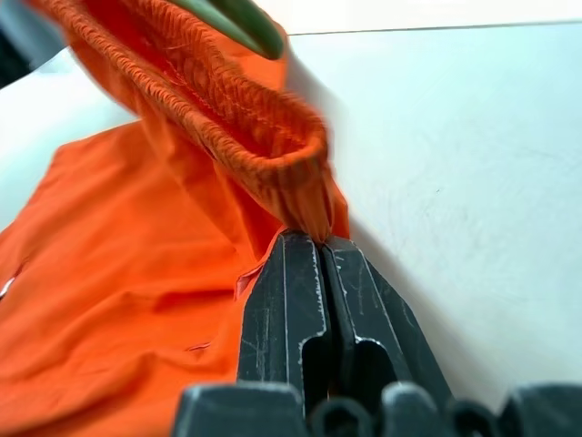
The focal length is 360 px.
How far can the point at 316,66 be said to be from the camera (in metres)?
0.315

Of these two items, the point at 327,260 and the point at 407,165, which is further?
the point at 407,165

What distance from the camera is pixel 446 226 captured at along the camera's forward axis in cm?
17.6

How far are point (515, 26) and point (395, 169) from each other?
0.556 ft

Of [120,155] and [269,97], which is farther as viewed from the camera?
[120,155]

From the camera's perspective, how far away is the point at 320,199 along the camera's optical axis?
0.078 meters

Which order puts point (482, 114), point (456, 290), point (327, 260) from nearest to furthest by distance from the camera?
point (327, 260) → point (456, 290) → point (482, 114)

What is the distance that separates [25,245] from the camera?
0.239 m

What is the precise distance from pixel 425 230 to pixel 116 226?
184 mm

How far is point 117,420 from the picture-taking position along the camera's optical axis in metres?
0.139

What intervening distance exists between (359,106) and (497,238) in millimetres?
139

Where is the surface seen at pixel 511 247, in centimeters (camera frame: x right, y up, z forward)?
(10.2, -1.3, 16.1)

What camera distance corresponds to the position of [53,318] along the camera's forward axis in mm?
188

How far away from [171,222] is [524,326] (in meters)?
0.184

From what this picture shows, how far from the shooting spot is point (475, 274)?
15.8cm

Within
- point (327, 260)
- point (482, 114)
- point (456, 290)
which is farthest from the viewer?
point (482, 114)

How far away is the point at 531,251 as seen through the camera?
0.157 m

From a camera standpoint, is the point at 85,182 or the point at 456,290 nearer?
the point at 456,290

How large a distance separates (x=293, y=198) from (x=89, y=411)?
5.37 inches

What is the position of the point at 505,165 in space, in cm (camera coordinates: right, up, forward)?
(11.6, 2.8, 19.0)

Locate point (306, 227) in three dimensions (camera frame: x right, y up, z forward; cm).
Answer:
(0.4, -0.2, 8.0)

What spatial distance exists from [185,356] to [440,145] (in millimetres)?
179

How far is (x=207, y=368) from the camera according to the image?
143 mm
